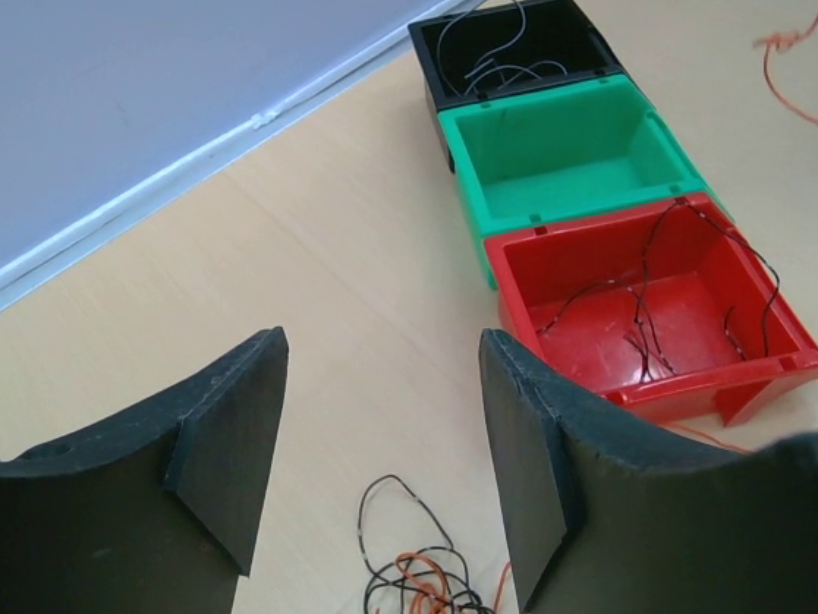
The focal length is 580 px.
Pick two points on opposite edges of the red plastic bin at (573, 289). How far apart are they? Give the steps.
Actual span: about 12.5 cm
Opposite edges: (642, 207), (686, 416)
Span in pixels = sqrt((686 - 642)^2 + (416 - 207)^2) = 214 px
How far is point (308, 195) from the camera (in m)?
0.49
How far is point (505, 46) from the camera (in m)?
0.49
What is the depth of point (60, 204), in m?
0.48
